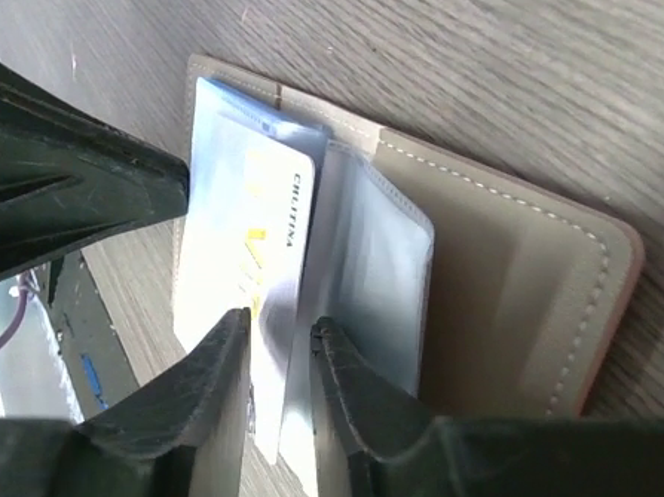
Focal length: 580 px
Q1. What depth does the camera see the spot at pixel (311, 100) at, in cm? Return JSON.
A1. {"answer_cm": 14.9}

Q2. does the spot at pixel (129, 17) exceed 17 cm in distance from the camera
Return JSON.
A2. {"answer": true}

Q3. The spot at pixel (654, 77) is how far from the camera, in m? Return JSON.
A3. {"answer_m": 0.087}

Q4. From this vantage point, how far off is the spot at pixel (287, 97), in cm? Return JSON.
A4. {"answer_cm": 15.7}

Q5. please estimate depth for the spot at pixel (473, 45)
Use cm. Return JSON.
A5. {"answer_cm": 11.0}

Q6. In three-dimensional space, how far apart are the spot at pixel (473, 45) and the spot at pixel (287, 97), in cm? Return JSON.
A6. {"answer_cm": 6.0}

